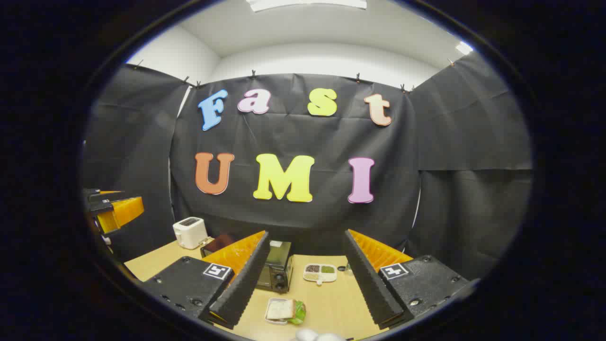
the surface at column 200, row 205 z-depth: 33.0 in.
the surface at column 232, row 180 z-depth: 33.4 in.
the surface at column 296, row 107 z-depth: 34.4 in.
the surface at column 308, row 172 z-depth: 33.8 in.
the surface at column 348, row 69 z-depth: 36.0 in.
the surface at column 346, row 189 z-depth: 32.9 in.
